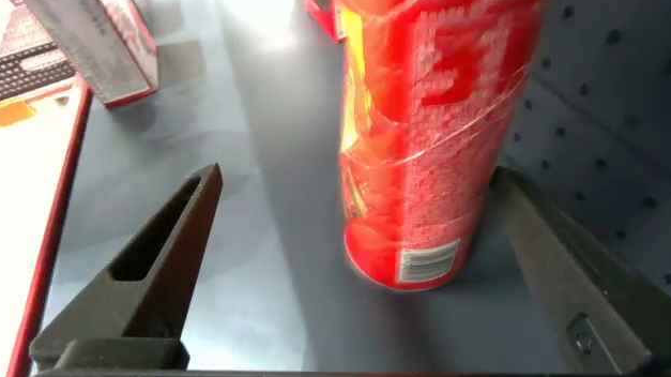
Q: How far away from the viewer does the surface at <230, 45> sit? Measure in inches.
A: It's 16 in away.
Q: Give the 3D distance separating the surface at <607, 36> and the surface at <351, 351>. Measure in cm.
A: roughly 19 cm
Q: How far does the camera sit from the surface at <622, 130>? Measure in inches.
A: Its depth is about 6 in.
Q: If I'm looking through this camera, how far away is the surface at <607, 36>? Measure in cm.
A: 14 cm from the camera.
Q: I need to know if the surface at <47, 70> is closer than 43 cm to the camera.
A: no
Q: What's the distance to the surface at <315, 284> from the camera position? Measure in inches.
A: The camera is 8 in from the surface at <315, 284>.
